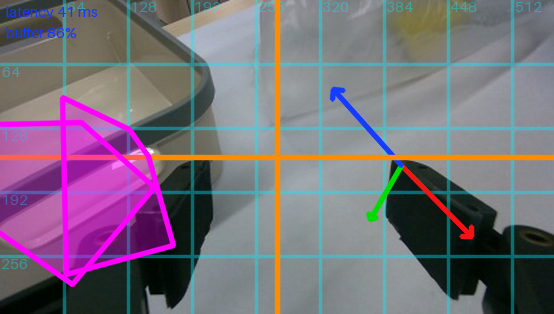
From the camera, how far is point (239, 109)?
roughly 289 mm
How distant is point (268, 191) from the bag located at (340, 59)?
roughly 177 mm
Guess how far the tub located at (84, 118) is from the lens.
roughly 293 mm
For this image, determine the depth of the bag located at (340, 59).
roughly 311 mm
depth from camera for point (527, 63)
roughly 307 mm
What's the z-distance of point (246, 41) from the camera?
roughly 377 mm
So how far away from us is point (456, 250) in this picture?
roughly 70 mm
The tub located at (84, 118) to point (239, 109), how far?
roughly 163 mm
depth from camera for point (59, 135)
roughly 279 mm
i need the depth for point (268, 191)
roughly 224 mm
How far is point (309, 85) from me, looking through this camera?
roughly 304 mm
